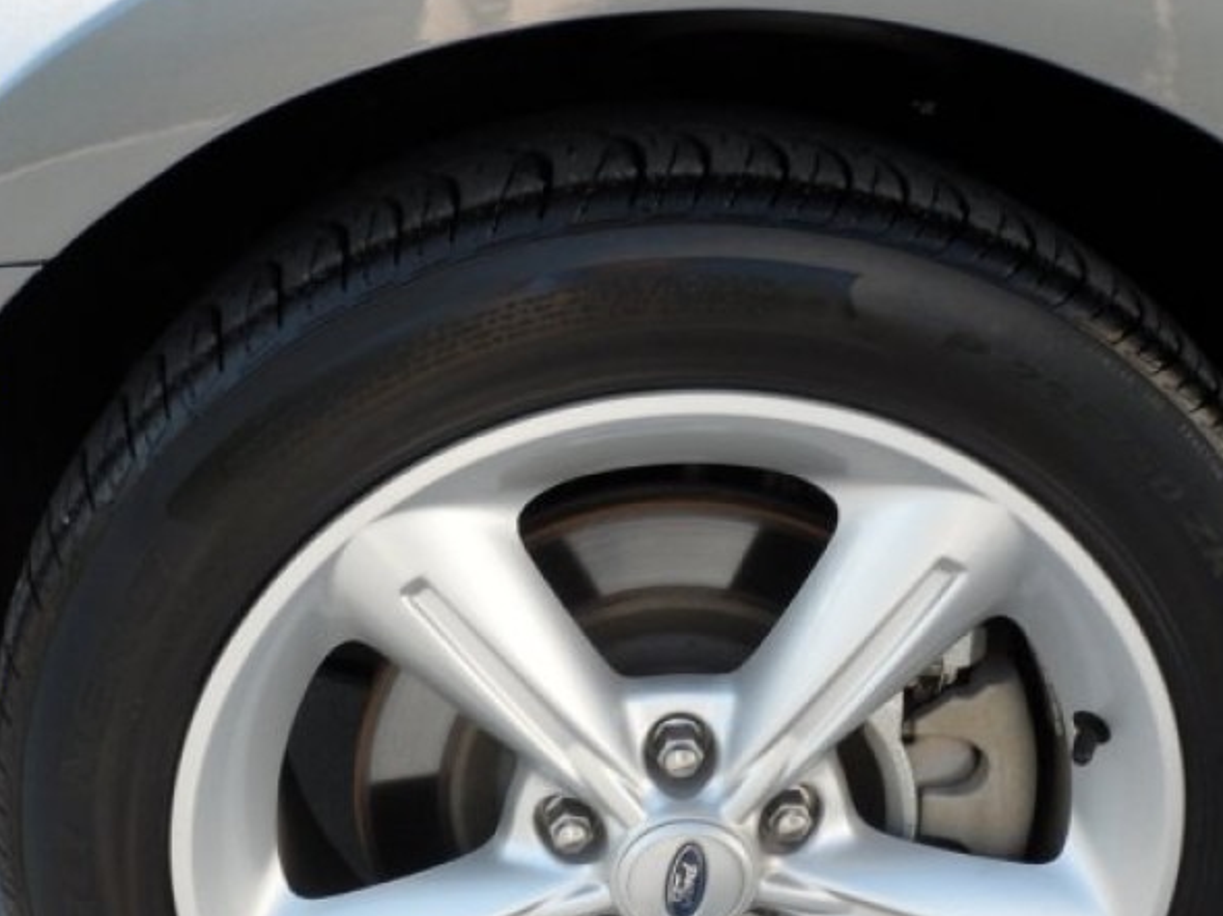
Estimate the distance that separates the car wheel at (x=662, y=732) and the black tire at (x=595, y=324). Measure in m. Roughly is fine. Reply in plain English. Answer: About 0.2 m.
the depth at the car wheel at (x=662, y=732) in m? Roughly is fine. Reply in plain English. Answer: I'd say 1.4 m.
